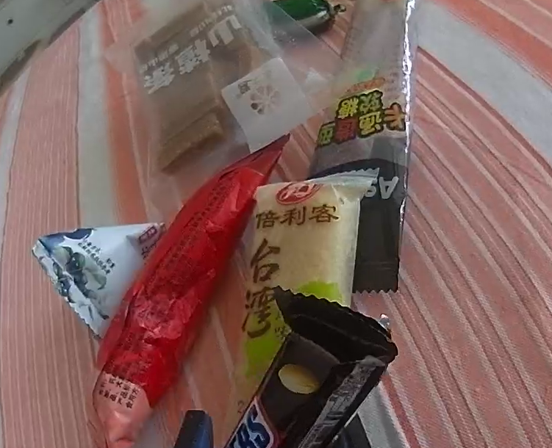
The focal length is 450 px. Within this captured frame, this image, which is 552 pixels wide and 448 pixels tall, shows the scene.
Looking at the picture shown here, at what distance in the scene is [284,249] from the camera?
5.28 inches

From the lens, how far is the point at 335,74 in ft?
0.602

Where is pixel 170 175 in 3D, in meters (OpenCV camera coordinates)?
(-0.047, -0.022, 0.200)

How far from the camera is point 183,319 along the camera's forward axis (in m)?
0.150

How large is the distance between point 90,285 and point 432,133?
13.9 centimetres

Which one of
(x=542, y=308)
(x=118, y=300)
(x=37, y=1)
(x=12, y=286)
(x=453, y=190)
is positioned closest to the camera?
(x=542, y=308)

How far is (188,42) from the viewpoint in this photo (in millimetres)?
208

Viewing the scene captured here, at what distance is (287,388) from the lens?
9.4cm

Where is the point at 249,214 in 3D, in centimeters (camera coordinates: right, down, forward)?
(-0.9, -0.3, 16.1)

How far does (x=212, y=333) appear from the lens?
15.9cm

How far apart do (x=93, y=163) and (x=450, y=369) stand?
9.01 inches

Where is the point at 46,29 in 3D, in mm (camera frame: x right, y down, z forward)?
(-1337, -1236, 2304)

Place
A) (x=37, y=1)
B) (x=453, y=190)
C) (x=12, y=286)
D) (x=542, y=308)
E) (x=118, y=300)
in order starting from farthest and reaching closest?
(x=37, y=1)
(x=12, y=286)
(x=118, y=300)
(x=453, y=190)
(x=542, y=308)

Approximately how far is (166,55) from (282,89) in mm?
74

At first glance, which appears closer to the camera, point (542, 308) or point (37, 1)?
point (542, 308)

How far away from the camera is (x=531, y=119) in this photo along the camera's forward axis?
14.3 cm

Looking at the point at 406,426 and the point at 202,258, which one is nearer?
the point at 406,426

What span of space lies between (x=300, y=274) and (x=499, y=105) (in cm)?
10.1

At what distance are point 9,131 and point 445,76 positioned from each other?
15.53 inches

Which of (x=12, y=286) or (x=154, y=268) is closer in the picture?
(x=154, y=268)

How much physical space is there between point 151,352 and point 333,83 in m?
0.125

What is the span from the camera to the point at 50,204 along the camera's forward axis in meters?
0.266

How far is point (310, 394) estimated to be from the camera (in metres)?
0.091
